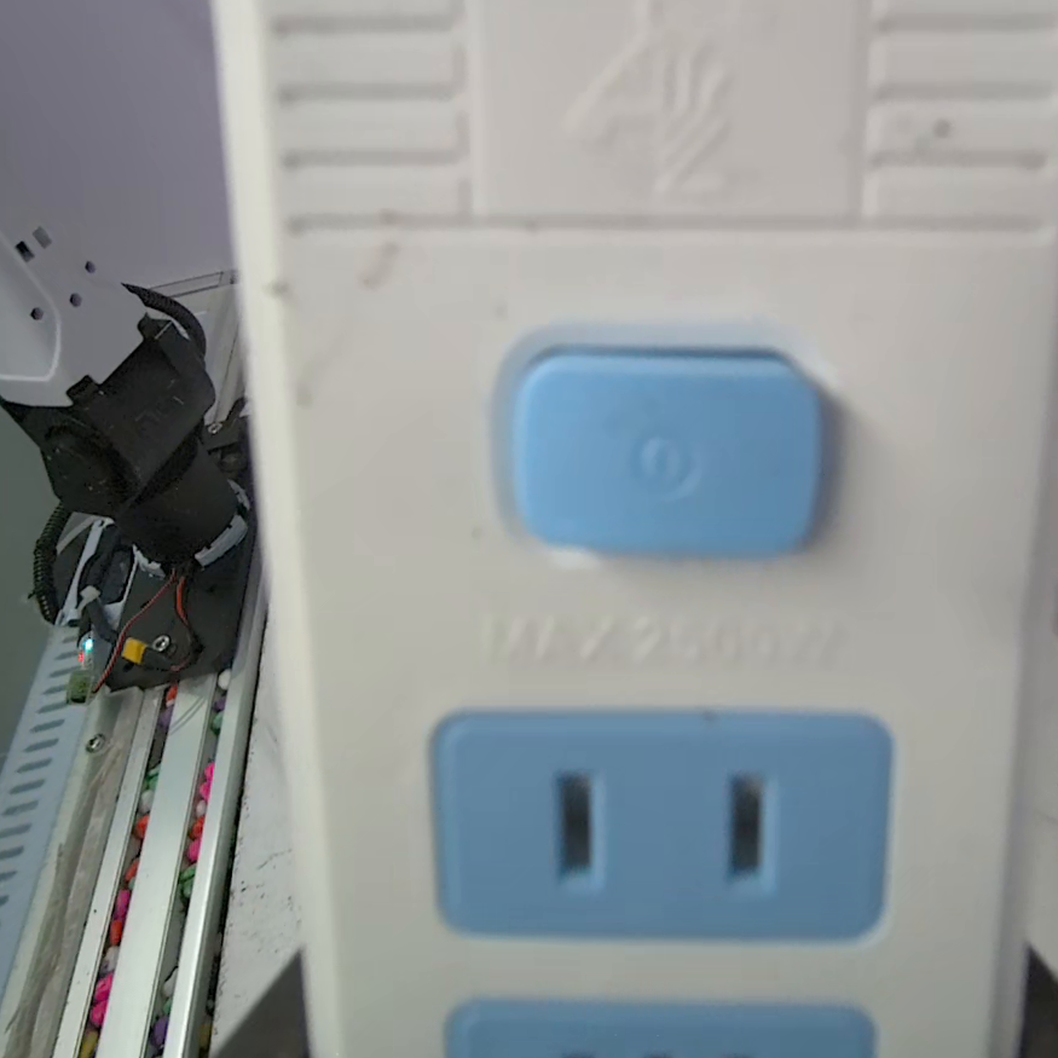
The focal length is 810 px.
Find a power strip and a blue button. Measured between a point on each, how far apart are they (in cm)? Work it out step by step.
Power strip: at (668, 87), depth ≈ 5.1 cm
Blue button: at (668, 450), depth ≈ 5.4 cm
Difference in the image plane ≈ 2.1 cm
Depth difference = 5.4 − 5.1 = 0.3 cm
Distance = √(difference in the image plane² + depth difference²) = √(2.1² + 0.3²) = 2.1 cm
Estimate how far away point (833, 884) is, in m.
0.061
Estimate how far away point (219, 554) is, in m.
0.504
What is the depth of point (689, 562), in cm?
5.7
